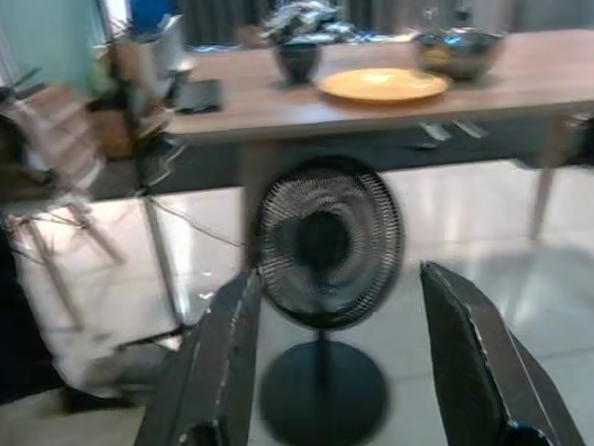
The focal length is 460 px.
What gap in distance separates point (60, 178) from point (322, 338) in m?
0.715

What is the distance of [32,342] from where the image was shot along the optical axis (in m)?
0.846

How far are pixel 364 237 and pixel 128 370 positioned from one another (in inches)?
25.40

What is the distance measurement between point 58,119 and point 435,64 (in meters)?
0.895

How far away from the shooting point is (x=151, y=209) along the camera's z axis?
0.962 m

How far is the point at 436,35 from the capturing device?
841mm

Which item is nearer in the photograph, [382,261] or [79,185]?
[382,261]

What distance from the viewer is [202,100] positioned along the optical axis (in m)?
0.745

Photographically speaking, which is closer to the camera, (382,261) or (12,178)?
(382,261)

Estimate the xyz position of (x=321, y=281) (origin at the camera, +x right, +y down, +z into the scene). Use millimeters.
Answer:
(44, 103, 816)

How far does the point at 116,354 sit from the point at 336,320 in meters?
0.645

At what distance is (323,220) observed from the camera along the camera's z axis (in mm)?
818

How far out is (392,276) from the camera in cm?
84.6

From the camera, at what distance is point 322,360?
3.210ft

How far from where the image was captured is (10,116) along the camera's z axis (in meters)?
0.978

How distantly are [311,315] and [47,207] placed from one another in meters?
0.700

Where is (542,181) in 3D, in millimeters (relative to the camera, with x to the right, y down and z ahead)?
(770, -130, 1415)

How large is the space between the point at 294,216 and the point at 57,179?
625 millimetres

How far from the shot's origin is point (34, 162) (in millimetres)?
1029

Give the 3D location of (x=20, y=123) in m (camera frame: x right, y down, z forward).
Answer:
(-0.593, -0.215, 0.988)
